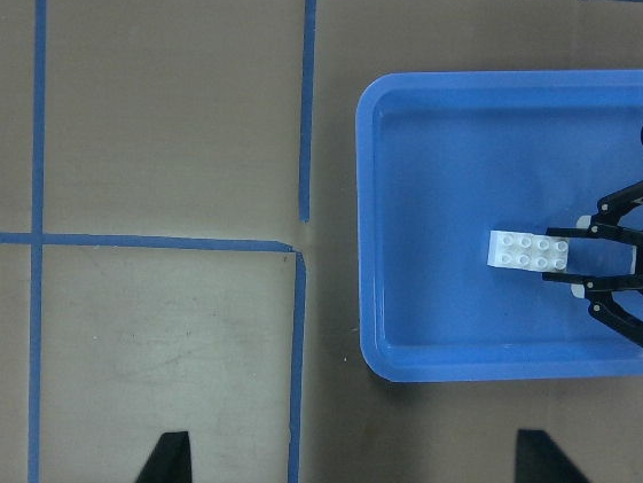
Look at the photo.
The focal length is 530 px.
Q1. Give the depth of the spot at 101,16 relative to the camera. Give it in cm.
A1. around 47 centimetres

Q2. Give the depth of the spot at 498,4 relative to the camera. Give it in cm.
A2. around 48 centimetres

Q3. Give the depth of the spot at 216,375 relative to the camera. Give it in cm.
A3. around 49 centimetres

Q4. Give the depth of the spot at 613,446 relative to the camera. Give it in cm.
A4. around 50 centimetres

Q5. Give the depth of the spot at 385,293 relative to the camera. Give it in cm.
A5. around 49 centimetres

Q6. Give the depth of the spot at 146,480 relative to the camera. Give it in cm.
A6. around 12 centimetres

